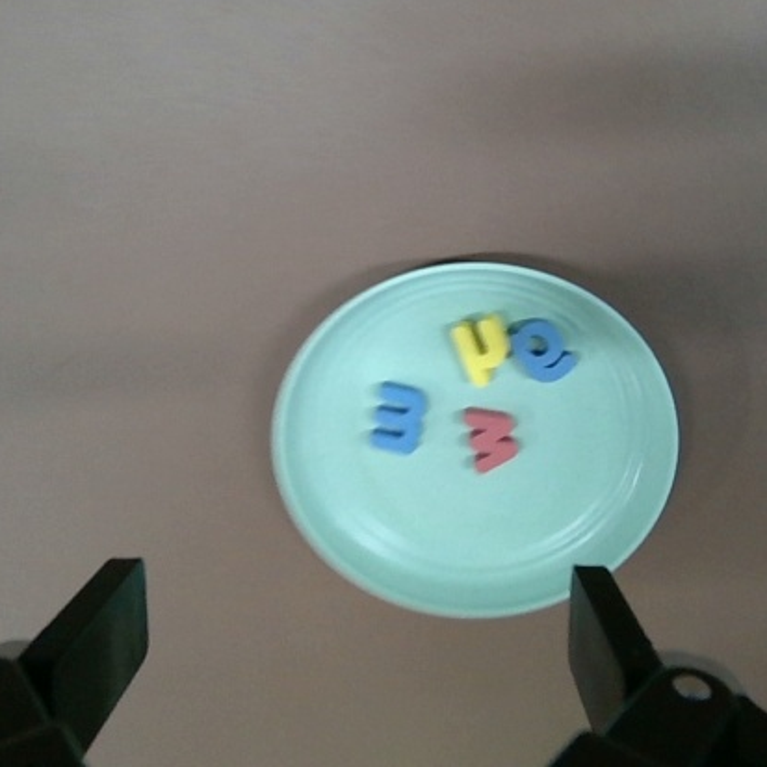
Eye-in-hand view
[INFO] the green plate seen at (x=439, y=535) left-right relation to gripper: right
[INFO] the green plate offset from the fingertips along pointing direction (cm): 23.0
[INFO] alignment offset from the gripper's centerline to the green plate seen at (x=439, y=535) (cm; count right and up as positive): (2.9, -7.3)
